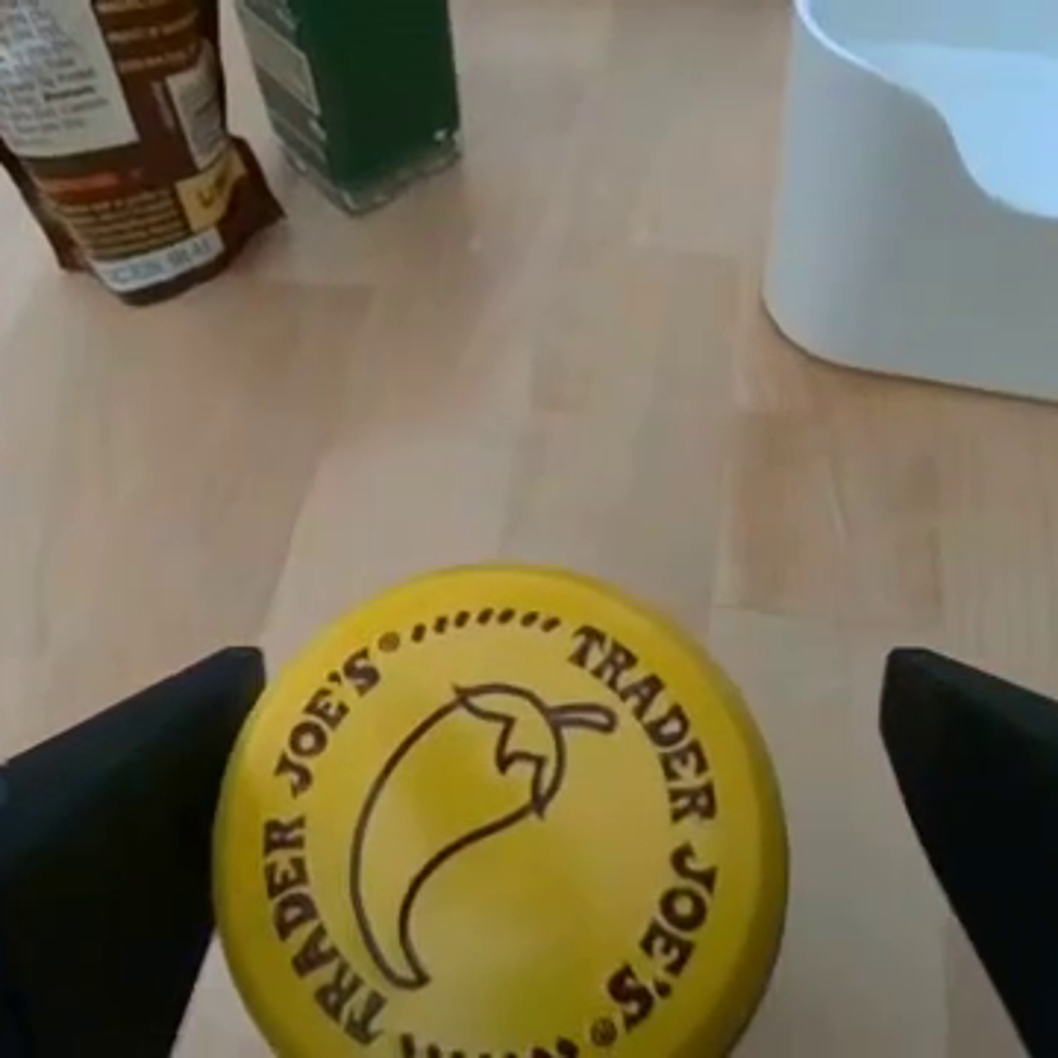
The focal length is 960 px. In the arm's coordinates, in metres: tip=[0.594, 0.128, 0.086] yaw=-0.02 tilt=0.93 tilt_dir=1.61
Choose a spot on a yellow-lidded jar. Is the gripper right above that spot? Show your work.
Yellow-lidded jar: pixel (501, 809)
Where the gripper would land: (575, 705)
Offset right in the image: about -0.008 m
Offset up in the image: about -0.020 m
Image right, in the arm's axes = (cos(yaw), sin(yaw)) = (cos(-0.02), sin(-0.02)) = (1.000, -0.020)
Image up, in the arm's axes = (-sin(yaw), cos(yaw)) = (0.020, 1.000)
Move = offset right * image right + offset up * image up = -0.008 * (1.000, -0.020) + (-0.020) * (0.020, 1.000) = (-0.008, -0.020) m
New position = tip + move = (0.594, 0.128) + (-0.008, -0.020) = (0.586, 0.108) m
Length of the move = sqrt((-0.008)^2 + (-0.020)^2) = 0.022 m
Lined up (within 0.02 m)? 0.022 >= 0.02, so no
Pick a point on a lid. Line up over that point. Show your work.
Lid: pixel (418, 677)
Where the gripper would land: (575, 705)
Offset right in the image: about -0.014 m
Offset up in the image: about -0.009 m, ignoring height (the point only appears above the landing spot because of the viewpoint)
Image right, in the arm's axes = (cos(yaw), sin(yaw)) = (cos(-0.02), sin(-0.02)) = (1.000, -0.020)
Image up, in the arm's axes = (-sin(yaw), cos(yaw)) = (0.020, 1.000)
Move = offset right * image right + offset up * image up = -0.014 * (1.000, -0.020) + (-0.009) * (0.020, 1.000) = (-0.014, -0.009) m
New position = tip + move = (0.594, 0.128) + (-0.014, -0.009) = (0.580, 0.119) m
Length of the move = sqrt((-0.014)^2 + (-0.009)^2) = 0.017 m
Lined up before the move (within 0.02 m)? 0.017 < 0.02, so yes
